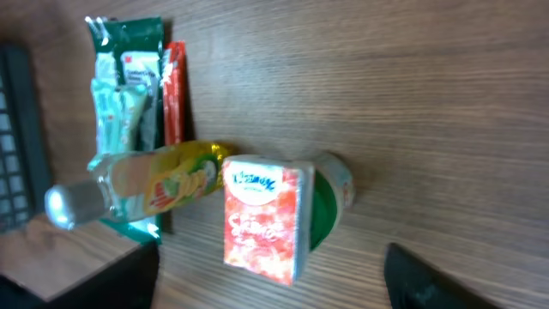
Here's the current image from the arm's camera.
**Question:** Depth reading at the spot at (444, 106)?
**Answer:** 8.2 inches

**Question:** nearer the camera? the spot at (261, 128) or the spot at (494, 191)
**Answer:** The spot at (494, 191)

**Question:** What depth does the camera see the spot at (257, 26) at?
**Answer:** 10.7 inches

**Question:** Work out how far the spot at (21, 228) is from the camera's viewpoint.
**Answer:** 24.9 inches

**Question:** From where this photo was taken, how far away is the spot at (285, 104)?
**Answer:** 10.7 inches

